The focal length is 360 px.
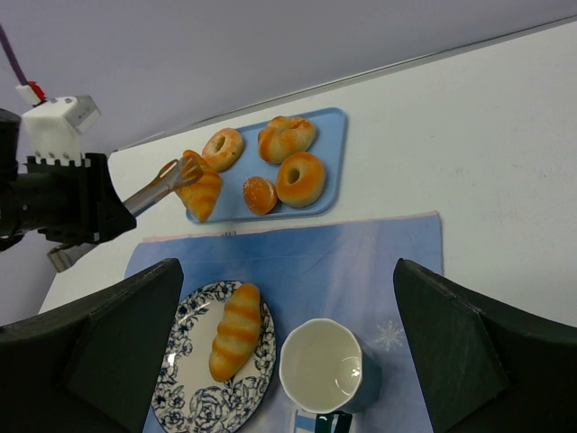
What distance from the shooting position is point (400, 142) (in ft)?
1.796

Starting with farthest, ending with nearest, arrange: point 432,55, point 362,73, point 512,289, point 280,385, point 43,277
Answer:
point 43,277 → point 362,73 → point 432,55 → point 280,385 → point 512,289

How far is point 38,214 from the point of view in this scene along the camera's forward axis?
0.337 meters

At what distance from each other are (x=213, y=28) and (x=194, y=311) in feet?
1.660

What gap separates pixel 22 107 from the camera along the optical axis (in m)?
0.825

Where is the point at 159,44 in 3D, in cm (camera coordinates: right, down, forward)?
(-25.0, -33.8, 69.8)

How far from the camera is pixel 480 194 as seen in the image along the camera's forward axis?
1.467 feet

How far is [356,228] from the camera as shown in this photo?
50.6cm

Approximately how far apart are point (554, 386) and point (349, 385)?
356 millimetres

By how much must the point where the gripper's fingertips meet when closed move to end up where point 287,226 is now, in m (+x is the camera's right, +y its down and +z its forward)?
(0.003, -0.002, 0.416)

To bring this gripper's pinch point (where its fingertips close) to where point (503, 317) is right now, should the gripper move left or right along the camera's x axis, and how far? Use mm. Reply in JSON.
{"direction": "right", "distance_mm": 51}

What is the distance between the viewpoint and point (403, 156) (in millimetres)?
531

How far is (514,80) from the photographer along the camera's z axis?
19.98 inches

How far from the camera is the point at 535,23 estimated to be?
0.558 metres

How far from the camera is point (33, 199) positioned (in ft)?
1.089

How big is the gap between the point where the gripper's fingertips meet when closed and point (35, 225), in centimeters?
31.0

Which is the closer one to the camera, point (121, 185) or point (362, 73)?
point (362, 73)

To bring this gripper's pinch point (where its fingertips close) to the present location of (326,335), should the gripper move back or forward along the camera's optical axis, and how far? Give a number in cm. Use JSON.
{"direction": "forward", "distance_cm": 21.1}

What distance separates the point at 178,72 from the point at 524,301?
0.730 metres

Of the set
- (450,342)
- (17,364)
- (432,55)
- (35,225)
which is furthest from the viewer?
(432,55)

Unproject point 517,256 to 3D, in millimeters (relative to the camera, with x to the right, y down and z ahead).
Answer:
(259, 46, 392)

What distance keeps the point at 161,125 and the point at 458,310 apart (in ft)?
3.019

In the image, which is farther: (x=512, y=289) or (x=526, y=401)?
(x=512, y=289)

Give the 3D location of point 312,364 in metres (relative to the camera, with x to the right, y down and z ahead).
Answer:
(0.028, 0.154, 0.364)

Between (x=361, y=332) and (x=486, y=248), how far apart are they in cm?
17.7

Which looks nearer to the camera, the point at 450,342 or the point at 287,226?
the point at 450,342

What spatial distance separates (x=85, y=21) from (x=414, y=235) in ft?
2.351
